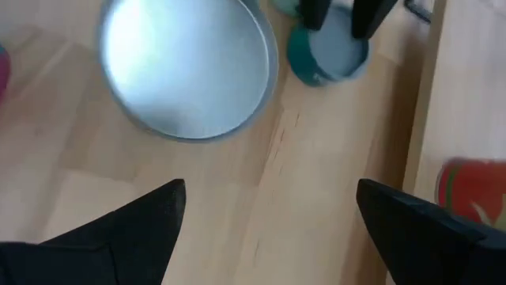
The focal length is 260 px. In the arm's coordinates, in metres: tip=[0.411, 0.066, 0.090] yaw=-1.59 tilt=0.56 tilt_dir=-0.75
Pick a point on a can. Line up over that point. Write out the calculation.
Can: at (471, 179)
Going straight down, the gripper lands at: (216, 172)
Error right in the image ≈ 0.197 m
Error up in the image ≈ -0.006 m
Image right, in the arm's axes = (cos(yaw), sin(yaw)) = (cos(-1.59), sin(-1.59)) = (-0.019, -1.000)
Image up, in the arm's axes = (-sin(yaw), cos(yaw)) = (1.000, -0.019)
Move = error right × image right + error up × image up = 0.197 × (-0.019, -1.000) + (-0.006) × (1.000, -0.019) = (-0.010, -0.197) m
Goal = tip + move = (0.411, 0.066) + (-0.010, -0.197) = (0.401, -0.131) m
Length of the move = √((-0.010)² + (-0.197)²) = 0.197 m
Lined up before the move (within 0.02 m)? 0.197 ≥ 0.02, so no
